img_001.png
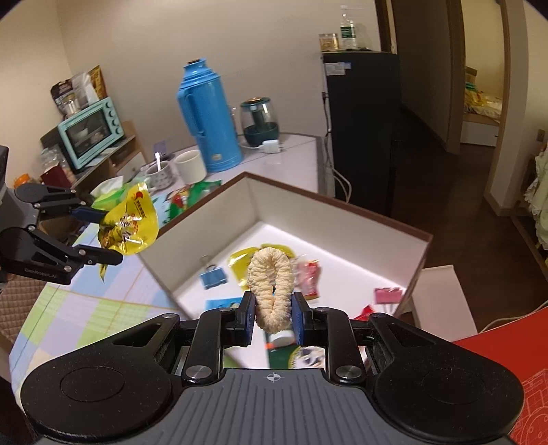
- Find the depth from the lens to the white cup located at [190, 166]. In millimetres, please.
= 691
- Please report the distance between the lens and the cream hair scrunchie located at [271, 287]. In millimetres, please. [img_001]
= 148
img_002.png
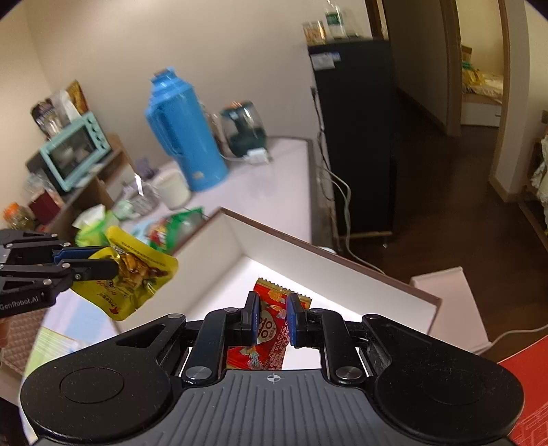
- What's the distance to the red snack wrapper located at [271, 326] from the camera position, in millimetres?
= 131
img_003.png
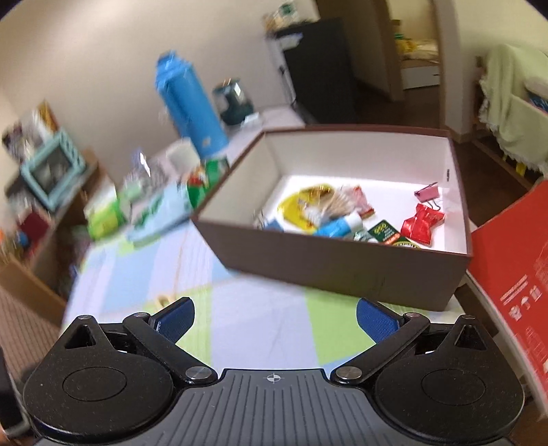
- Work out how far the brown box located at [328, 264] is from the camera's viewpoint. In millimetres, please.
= 284
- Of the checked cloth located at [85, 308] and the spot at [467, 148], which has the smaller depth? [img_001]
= checked cloth located at [85, 308]
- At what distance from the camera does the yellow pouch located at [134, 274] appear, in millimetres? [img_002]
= 206
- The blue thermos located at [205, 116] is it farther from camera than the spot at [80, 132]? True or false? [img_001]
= False
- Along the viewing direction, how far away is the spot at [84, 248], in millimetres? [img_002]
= 184
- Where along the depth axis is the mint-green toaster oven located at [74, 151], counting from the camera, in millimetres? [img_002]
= 1075
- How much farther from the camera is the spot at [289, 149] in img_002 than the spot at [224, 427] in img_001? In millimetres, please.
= 717
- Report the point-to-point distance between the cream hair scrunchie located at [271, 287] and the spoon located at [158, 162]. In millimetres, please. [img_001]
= 786
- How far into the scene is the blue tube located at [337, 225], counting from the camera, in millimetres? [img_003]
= 377
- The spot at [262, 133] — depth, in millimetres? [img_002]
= 747
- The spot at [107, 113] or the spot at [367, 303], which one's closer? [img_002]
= spot at [367, 303]
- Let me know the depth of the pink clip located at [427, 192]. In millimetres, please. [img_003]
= 376
